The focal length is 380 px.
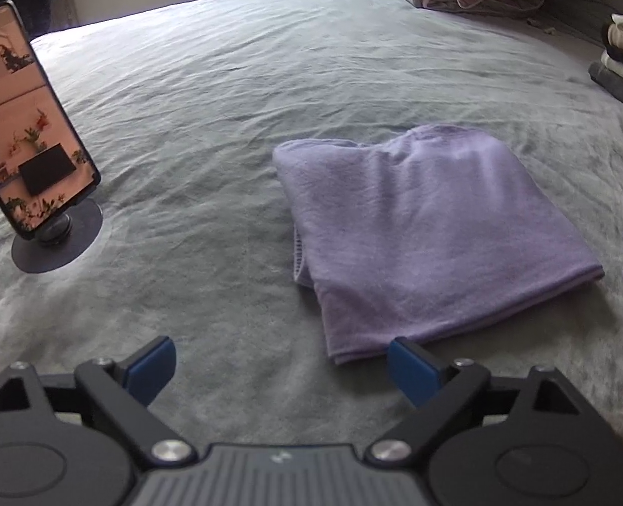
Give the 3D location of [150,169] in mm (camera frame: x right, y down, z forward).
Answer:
(-140, -74, 303)

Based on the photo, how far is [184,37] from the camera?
0.69 m

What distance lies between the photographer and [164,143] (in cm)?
33.4

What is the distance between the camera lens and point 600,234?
0.773 ft

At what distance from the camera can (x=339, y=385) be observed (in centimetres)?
16.3

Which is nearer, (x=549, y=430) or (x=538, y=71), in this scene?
(x=549, y=430)

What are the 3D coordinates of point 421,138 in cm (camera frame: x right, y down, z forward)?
(9.5, -9.7, 30.2)

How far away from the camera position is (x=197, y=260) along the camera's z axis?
22.5cm

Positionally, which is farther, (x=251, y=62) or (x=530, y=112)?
(x=251, y=62)

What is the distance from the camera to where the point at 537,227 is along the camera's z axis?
0.691 feet

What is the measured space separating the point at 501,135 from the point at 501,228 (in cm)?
18.4

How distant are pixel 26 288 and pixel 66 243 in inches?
1.99

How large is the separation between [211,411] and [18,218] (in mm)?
173

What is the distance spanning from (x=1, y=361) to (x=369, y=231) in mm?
236

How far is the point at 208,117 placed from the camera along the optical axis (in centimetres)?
37.0

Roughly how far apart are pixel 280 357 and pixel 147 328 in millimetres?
77

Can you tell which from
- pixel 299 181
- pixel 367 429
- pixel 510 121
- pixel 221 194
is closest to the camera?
pixel 367 429

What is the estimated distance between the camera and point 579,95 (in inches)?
18.17

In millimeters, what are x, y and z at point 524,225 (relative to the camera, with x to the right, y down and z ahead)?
(136, -17, 212)

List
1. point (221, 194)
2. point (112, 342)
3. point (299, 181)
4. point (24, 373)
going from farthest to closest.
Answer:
point (221, 194), point (299, 181), point (112, 342), point (24, 373)

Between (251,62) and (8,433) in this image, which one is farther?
(251,62)

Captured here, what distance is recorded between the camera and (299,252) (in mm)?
224

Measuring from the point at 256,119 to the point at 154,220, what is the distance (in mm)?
161
